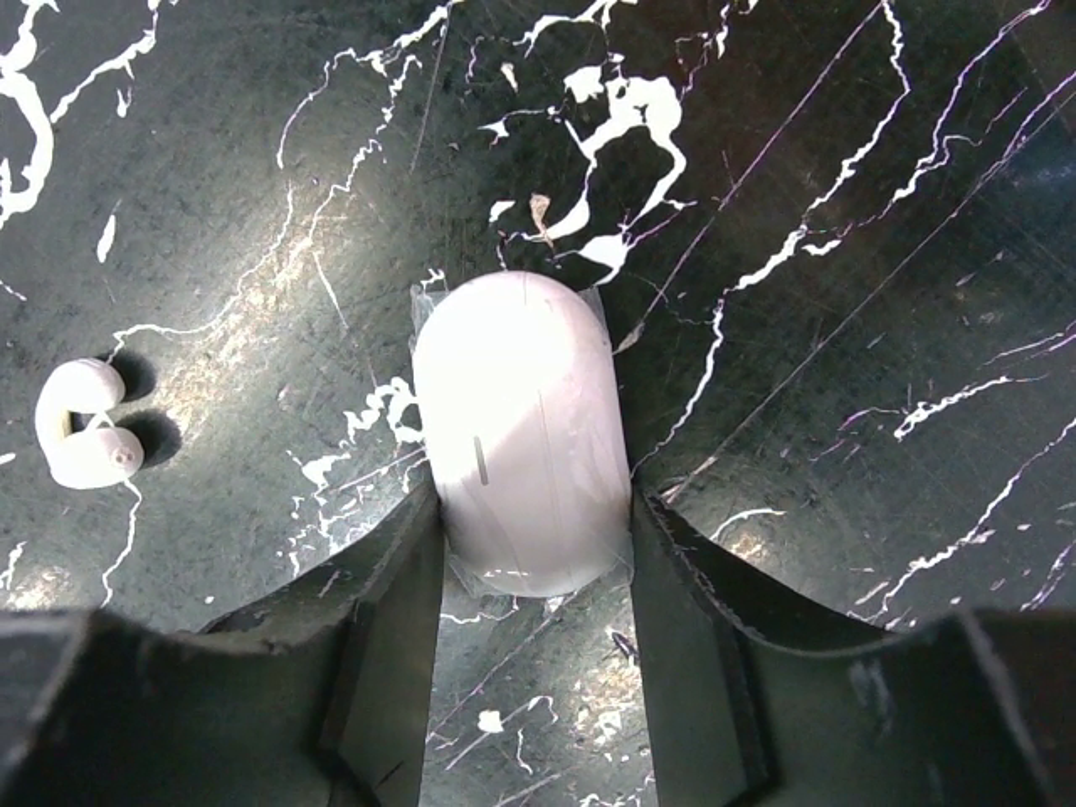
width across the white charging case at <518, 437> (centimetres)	4.1
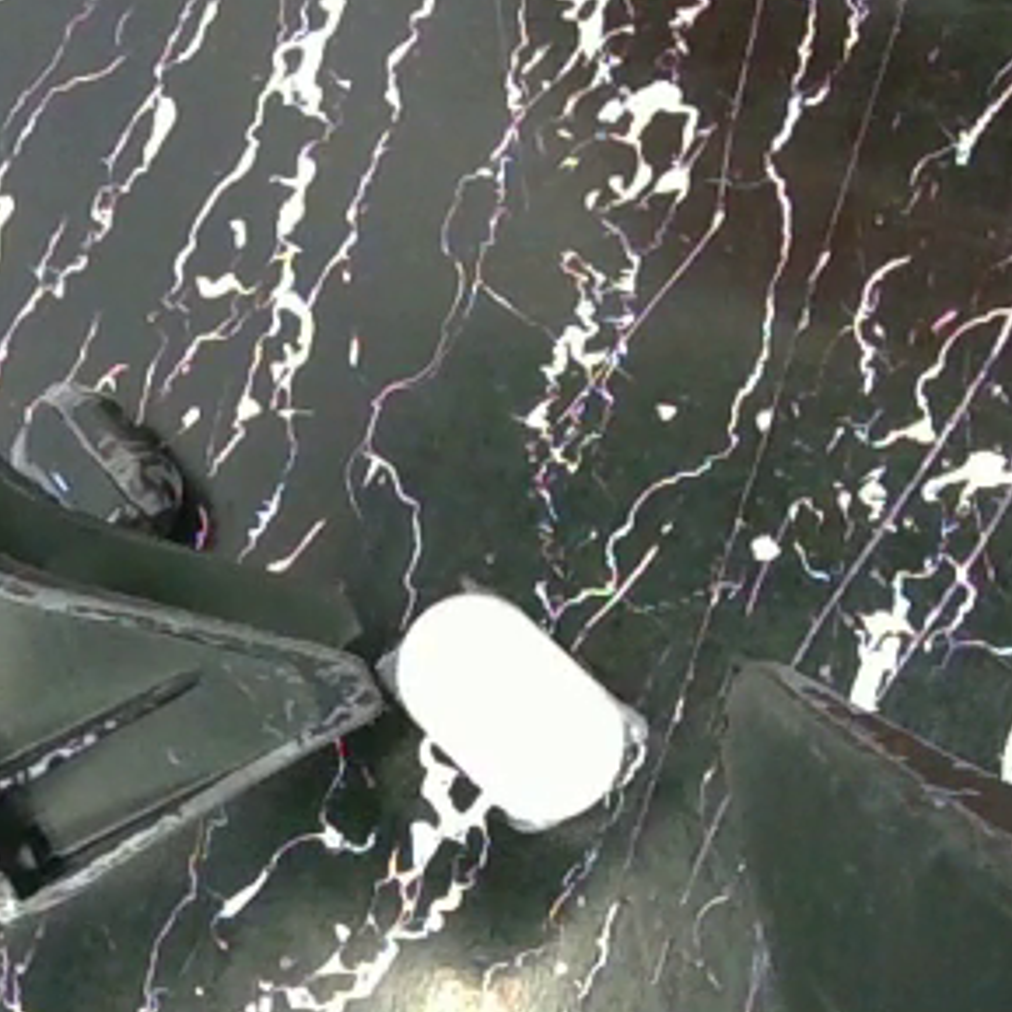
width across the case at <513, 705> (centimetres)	4.1
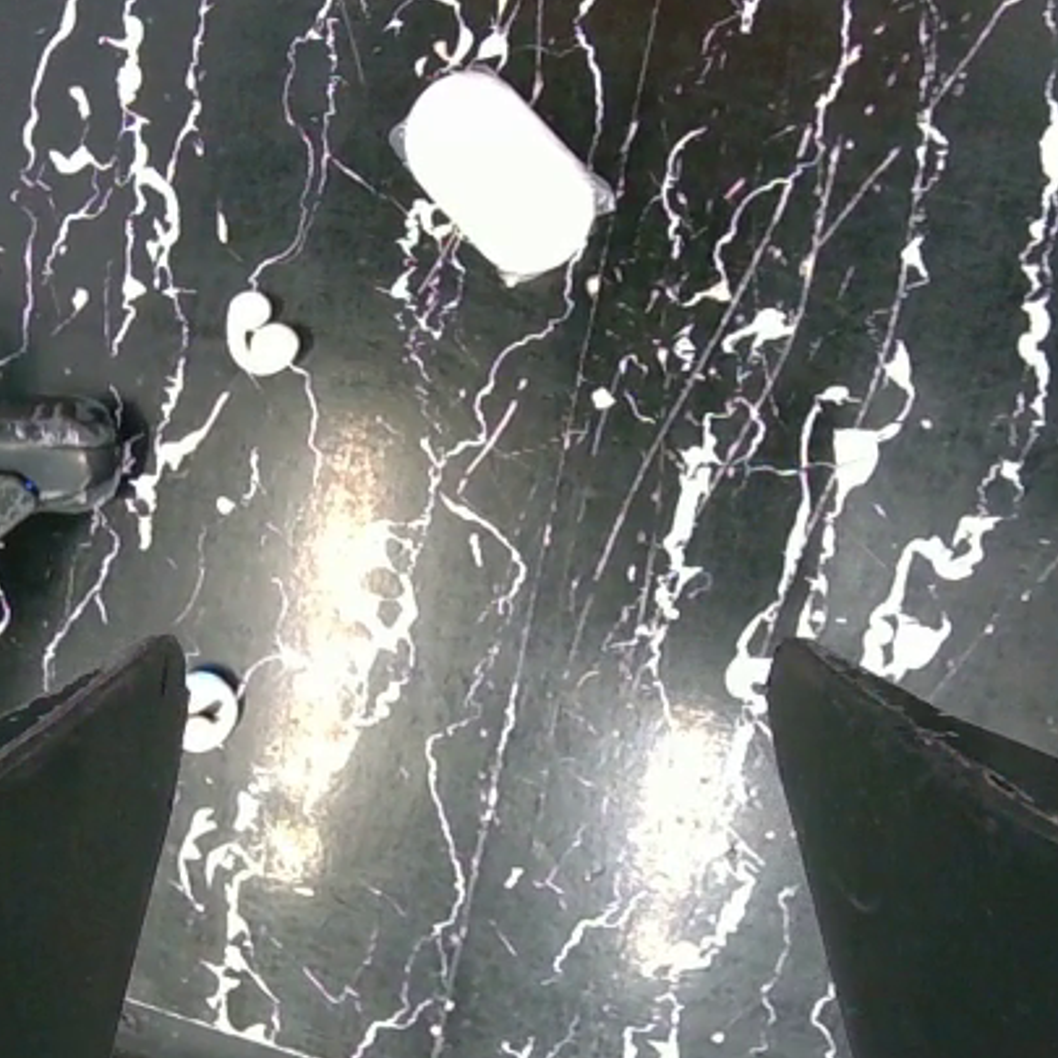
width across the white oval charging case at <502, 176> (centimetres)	4.0
